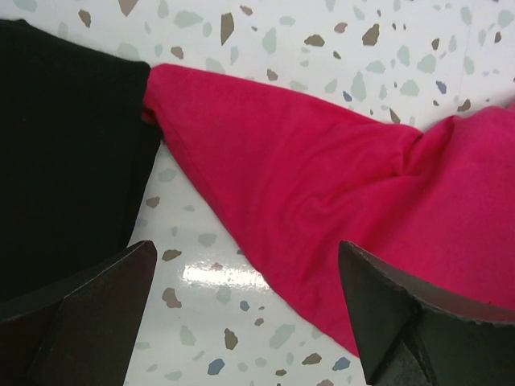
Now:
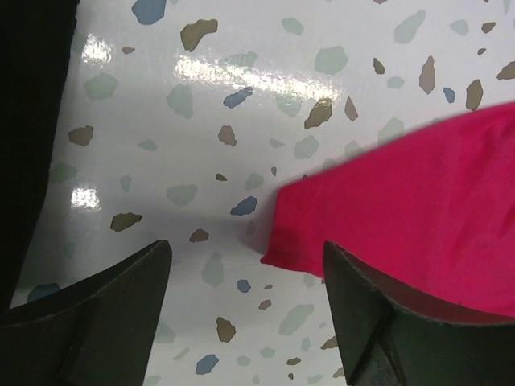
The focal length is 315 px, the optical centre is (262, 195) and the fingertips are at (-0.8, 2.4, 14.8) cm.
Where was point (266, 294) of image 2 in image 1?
[260, 314]
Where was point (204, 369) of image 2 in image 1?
[214, 370]
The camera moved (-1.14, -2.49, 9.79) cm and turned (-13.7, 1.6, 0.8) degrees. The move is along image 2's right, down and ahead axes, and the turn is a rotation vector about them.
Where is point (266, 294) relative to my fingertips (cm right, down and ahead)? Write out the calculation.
Same point in image 1: (260, 314)
Lens distortion: small
With the camera's turn undone = (260, 314) rotated by (13.7, -1.6, -0.8) degrees = (253, 234)
Parallax in y = 234 − 294 = -60 px
Pixels from centre = 234 − 195 = 39 px
Depth = (focal length × move down − pixels from centre × move ahead) ÷ parallax = (315 × (-2.49) − 39 × 9.79) ÷ (-60) = (-784.35 − 381.81) ÷ (-60) = -1166.16 ÷ (-60) = 19.4 cm
Right of the camera = (x − centre x) × depth ÷ focal length = (266 − 262) × 19.4 ÷ 315 = 0.2 cm
Down from the camera = (y − centre y) × depth ÷ focal length = (294 − 195) × 19.4 ÷ 315 = 6.1 cm
From the fingertips = (right, down, depth) − fingertips = (0.2, 6.1, 19.4) − (-0.8, 2.4, 14.8) = (1.0, 3.7, 4.6) cm
Between the fingers? no
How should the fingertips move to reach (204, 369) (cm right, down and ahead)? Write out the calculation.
Same point in image 1: (214, 370)
Lens distortion: small
With the camera's turn undone = (214, 370) rotated by (13.7, -1.6, -0.8) degrees = (212, 283)
Parallax in y = 283 − 369 = -86 px
Pixels from centre = 283 − 195 = 88 px
Depth = (focal length × move down − pixels from centre × move ahead) ÷ parallax = (315 × (-2.49) − 88 × 9.79) ÷ (-86) = (-784.35 − 861.52) ÷ (-86) = -1645.87 ÷ (-86) = 19.1 cm
Right of the camera = (x − centre x) × depth ÷ focal length = (204 − 262) × 19.1 ÷ 315 = -3.5 cm
Down from the camera = (y − centre y) × depth ÷ focal length = (369 − 195) × 19.1 ÷ 315 = 10.6 cm
From the fingertips = (right, down, depth) − fingertips = (-3.5, 10.6, 19.1) − (-0.8, 2.4, 14.8) = (-2.7, 8.2, 4.3) cm
Between the fingers? no
